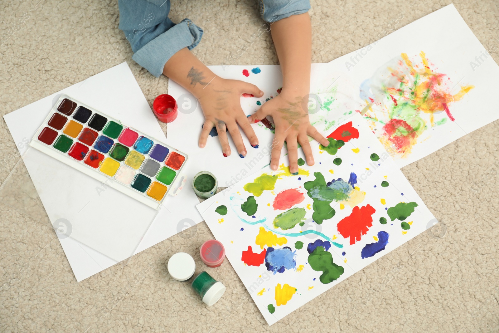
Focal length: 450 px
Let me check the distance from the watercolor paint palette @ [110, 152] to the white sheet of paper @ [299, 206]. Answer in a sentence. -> Measured in 3D, the distance from the watercolor paint palette @ [110, 152] to the white sheet of paper @ [299, 206] is 303 millimeters.
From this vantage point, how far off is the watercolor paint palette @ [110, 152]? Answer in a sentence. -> By my estimate, the watercolor paint palette @ [110, 152] is 689 millimeters from the camera.
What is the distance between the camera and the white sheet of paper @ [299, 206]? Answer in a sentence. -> The distance from the camera to the white sheet of paper @ [299, 206] is 682 millimeters.
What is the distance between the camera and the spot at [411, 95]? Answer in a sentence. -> Seen from the camera, the spot at [411, 95] lies at a depth of 738 millimeters.
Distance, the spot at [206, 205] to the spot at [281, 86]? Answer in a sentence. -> As the crow flies, the spot at [206, 205] to the spot at [281, 86] is 230 millimeters.
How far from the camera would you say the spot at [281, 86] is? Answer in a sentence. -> From where the picture was taken, the spot at [281, 86] is about 730 millimeters away.
